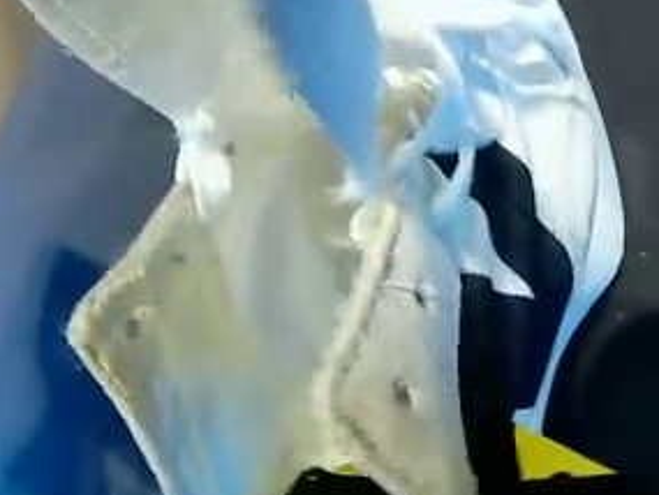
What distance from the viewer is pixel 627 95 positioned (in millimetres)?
154

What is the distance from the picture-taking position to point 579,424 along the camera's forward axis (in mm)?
137

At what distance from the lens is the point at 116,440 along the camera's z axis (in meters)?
0.263

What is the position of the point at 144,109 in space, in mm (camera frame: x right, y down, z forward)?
(-142, -97, 333)

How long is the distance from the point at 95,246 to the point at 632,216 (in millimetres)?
325

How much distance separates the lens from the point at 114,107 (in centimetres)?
36.6

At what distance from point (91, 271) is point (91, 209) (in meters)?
0.051

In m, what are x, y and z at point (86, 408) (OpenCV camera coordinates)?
(-0.171, 0.103, 0.288)

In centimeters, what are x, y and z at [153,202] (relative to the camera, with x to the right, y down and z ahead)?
(-11.1, -2.7, 29.0)

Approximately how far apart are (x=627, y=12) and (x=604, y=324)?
13.5 centimetres

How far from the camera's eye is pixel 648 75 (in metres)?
0.151

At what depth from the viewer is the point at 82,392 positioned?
295 mm

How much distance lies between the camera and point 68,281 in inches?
13.24

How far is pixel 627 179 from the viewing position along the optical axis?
0.482ft

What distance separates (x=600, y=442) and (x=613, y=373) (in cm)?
2.4

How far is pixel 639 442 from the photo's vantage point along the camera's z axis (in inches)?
4.87
